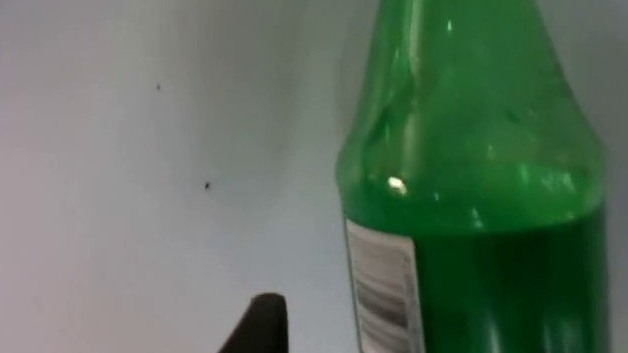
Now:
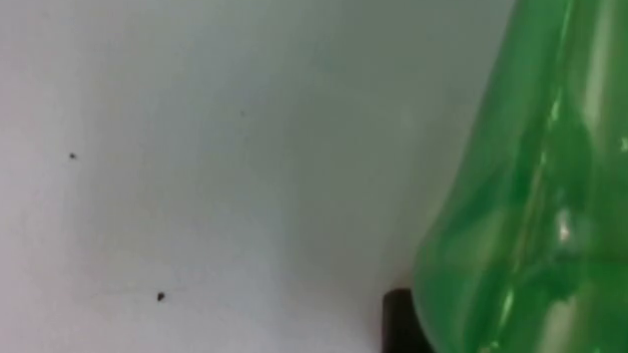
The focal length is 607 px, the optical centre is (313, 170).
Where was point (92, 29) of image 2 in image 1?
[185, 13]
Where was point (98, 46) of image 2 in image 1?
[188, 24]
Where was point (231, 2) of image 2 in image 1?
[268, 0]
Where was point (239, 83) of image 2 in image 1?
[270, 49]
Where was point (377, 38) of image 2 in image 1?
[355, 24]
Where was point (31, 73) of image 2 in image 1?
[146, 39]
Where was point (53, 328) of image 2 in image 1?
[145, 204]
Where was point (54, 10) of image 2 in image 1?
[164, 1]
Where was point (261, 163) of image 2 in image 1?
[281, 99]
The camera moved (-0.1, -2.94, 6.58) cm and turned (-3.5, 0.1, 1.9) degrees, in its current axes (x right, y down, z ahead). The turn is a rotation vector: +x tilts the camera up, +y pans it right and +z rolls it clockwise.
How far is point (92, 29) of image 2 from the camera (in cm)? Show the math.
Match in image 1: (185, 13)
Lens distortion: small
Corrected for the turn = (185, 13) rotated by (3.5, -0.1, -1.9) degrees = (176, -23)
Disparity in x = 176 - 92 = 84 px
Pixels from centre = 176 - 313 = -137 px
Depth = (focal length * move right - pixels from centre * move ahead) / disparity = (607 * (-0.1) - (-137) * 6.58) / 84 = (-60.7 - (-901.46)) / 84 = 840.76 / 84 = 10.0 cm
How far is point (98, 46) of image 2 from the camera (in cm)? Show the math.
Match in image 1: (188, 24)
Lens distortion: small
Corrected for the turn = (188, 24) rotated by (3.5, -0.1, -1.9) degrees = (179, -12)
Disparity in x = 179 - 98 = 81 px
Pixels from centre = 179 - 313 = -134 px
Depth = (focal length * move right - pixels from centre * move ahead) / disparity = (607 * (-0.1) - (-134) * 6.58) / 81 = (-60.7 - (-881.72)) / 81 = 821.02 / 81 = 10.1 cm
